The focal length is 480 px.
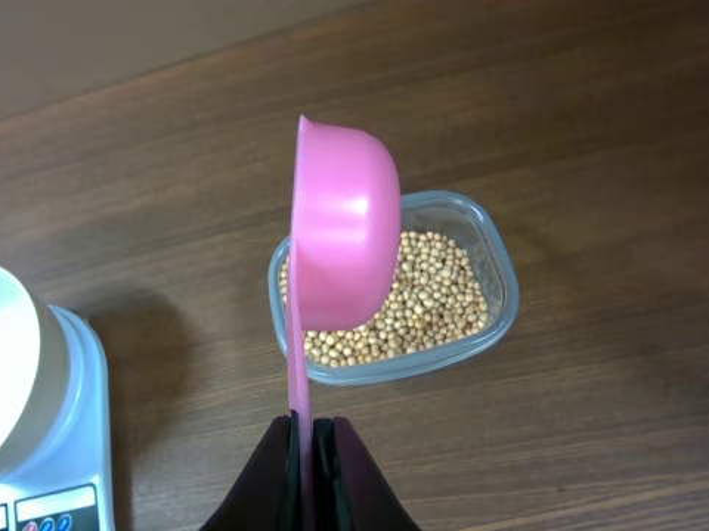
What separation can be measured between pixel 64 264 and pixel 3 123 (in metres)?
0.228

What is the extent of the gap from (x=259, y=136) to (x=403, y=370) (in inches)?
11.32

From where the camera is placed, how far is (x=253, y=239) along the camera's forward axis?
428 millimetres

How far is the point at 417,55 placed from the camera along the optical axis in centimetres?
49.0

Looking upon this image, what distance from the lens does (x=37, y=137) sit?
0.507 m

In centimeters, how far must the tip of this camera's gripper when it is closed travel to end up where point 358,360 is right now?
22.3

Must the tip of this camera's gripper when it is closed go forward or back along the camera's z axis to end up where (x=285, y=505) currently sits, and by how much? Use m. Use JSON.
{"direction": "back", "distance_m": 0.031}

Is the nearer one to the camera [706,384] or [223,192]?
[706,384]

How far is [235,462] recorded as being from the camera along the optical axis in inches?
14.04

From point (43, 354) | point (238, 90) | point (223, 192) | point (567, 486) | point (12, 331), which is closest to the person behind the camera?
point (43, 354)

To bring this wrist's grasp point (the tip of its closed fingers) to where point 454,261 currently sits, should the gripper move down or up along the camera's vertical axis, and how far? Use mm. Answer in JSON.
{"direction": "up", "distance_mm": 37}

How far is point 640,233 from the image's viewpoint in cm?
39.4

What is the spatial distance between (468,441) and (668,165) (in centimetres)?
28.1

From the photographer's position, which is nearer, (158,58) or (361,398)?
(361,398)

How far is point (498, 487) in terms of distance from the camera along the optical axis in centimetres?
33.5

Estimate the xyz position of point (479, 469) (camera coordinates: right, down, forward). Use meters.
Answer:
(0.086, 0.142, 0.340)

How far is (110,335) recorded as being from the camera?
0.406m

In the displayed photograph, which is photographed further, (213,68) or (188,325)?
(213,68)

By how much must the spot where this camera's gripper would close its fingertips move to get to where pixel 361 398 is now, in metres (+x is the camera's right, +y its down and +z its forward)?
(0.013, 0.067, 0.271)

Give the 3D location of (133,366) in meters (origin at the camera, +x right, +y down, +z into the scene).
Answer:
(-0.189, 0.086, 0.393)

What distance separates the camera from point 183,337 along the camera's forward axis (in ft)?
1.309

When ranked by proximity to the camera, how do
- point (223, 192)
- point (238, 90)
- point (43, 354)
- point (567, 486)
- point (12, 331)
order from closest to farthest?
point (43, 354), point (567, 486), point (12, 331), point (223, 192), point (238, 90)

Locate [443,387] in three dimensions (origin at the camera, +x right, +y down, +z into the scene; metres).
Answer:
(0.066, 0.091, 0.364)

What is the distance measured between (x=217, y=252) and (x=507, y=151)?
0.274 m

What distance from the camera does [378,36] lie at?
0.507 meters

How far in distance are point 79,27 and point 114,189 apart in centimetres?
16.7
